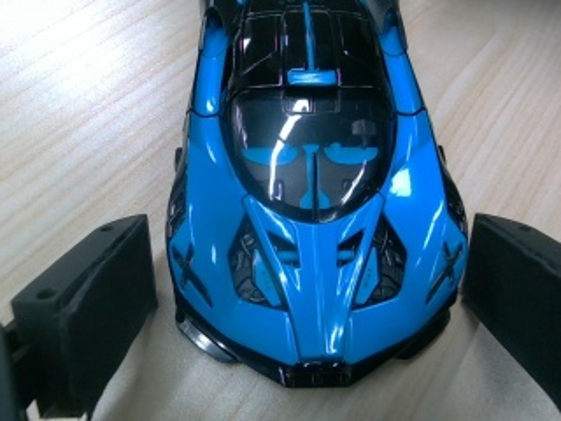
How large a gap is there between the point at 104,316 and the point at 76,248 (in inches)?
0.59

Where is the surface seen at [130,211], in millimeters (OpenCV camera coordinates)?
(-45, 0, 112)

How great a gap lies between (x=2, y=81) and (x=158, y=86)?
0.057m

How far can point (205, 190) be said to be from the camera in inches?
3.17

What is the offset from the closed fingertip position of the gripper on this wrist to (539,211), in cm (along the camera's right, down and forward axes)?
(7.1, -0.7, 0.2)

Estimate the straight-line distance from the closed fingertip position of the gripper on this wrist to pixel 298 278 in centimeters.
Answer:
3.9

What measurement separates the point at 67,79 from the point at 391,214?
126 mm

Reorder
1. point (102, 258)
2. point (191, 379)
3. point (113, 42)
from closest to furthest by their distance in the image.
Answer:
point (102, 258), point (191, 379), point (113, 42)

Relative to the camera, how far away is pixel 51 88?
0.441 ft

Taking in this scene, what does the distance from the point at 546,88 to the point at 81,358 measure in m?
0.167

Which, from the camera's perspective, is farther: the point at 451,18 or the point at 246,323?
the point at 451,18

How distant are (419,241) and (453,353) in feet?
0.122

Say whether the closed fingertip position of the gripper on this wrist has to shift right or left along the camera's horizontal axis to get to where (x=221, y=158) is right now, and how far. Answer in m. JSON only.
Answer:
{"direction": "left", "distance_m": 0.020}

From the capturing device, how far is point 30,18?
15.3 cm

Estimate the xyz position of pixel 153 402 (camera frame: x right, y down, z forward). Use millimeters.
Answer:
(-30, 45, 88)

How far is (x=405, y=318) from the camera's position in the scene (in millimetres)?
80

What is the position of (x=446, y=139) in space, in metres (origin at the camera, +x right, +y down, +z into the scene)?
(0.055, -0.024, 0.128)

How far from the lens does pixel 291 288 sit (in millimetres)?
74

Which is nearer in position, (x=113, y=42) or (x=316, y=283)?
(x=316, y=283)

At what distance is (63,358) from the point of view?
2.32 inches

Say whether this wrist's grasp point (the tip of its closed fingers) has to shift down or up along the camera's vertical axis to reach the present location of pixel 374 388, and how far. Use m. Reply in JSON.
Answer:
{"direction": "down", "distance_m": 0.035}

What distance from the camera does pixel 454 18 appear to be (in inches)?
6.27

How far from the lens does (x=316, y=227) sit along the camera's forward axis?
0.078m

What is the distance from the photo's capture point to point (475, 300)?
9.0cm

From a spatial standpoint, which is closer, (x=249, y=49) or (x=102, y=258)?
(x=102, y=258)

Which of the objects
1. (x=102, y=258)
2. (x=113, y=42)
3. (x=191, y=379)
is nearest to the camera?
(x=102, y=258)

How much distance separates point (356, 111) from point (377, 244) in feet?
0.101
